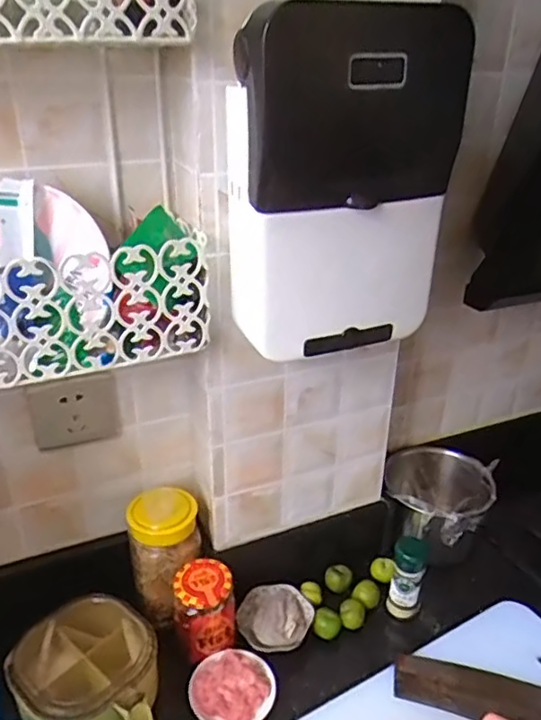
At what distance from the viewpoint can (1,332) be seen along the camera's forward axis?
510mm

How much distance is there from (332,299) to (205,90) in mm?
215

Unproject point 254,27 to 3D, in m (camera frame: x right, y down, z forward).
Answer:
(-0.012, -0.242, 0.446)

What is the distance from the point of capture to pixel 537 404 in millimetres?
1055

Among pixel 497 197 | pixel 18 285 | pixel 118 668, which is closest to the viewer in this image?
pixel 18 285

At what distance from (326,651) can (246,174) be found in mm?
567

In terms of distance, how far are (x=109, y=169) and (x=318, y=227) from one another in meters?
0.214

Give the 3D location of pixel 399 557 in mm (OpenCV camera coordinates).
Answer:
(161, 246, 755)

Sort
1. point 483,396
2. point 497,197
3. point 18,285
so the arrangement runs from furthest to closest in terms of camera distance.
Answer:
1. point 483,396
2. point 497,197
3. point 18,285

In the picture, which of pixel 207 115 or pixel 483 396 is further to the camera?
pixel 483 396

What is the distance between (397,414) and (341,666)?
0.382 m

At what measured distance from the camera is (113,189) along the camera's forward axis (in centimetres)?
59.7

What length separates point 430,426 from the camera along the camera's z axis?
3.260ft

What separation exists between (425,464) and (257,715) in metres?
0.455

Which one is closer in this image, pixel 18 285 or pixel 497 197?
pixel 18 285

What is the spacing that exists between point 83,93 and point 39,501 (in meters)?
0.446

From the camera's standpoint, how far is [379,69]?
1.545 ft

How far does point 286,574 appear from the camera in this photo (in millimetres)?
816

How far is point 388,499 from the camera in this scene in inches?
33.37

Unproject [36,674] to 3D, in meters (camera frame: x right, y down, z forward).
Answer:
(-0.246, 0.331, 0.641)

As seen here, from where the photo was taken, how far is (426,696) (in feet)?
2.227

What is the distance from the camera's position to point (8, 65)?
1.693ft

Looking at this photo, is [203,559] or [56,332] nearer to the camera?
[56,332]
